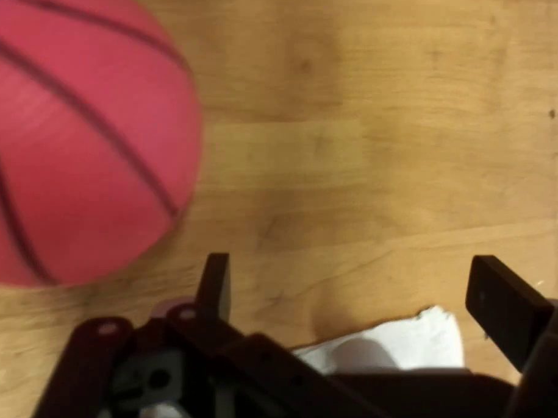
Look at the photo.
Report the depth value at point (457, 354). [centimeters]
30.6 cm.
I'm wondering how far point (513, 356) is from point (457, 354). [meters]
About 0.186 m.
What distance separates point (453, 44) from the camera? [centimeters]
I'd estimate 29.9 cm.
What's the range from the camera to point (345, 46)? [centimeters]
The camera is 27.5 cm from point (345, 46).
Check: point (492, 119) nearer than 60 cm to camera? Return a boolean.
true
